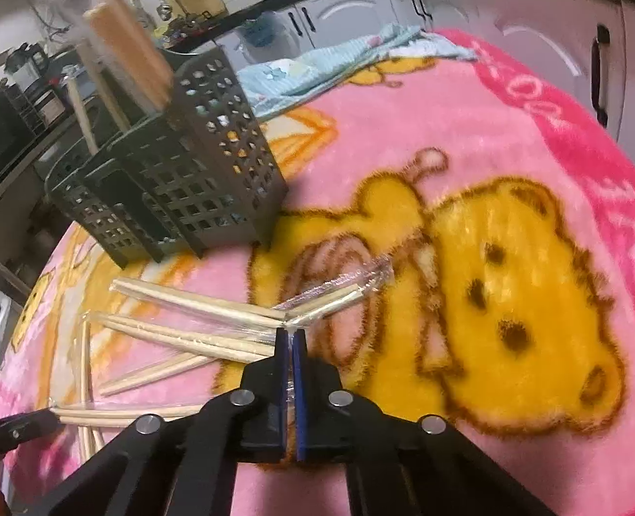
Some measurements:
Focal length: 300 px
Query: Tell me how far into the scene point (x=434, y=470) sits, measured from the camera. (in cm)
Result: Looks like 5.2 cm.
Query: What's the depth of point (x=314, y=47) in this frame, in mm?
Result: Looks like 1114 mm.
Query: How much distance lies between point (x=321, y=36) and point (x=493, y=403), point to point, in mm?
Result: Just about 1428 mm.
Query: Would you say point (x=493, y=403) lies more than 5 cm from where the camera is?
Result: Yes.
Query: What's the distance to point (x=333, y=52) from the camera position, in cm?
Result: 37.4 cm or so.
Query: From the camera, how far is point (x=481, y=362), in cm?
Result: 10.6 cm or so.
